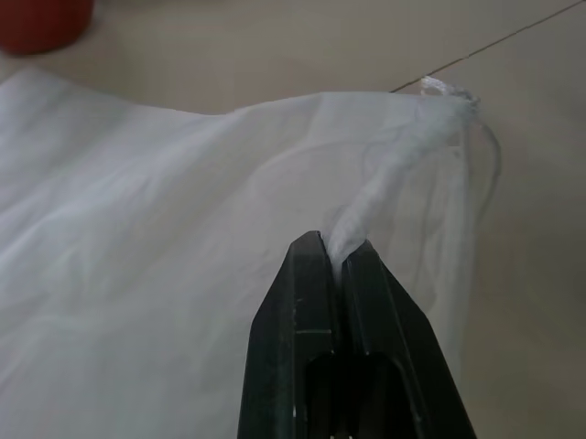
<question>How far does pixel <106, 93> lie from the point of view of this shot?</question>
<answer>21.0 cm</answer>
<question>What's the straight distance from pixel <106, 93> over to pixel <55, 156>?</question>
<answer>5.1 cm</answer>
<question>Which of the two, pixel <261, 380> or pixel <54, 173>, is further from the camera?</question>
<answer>Pixel <54, 173></answer>
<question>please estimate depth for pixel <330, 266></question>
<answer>7.4 cm</answer>
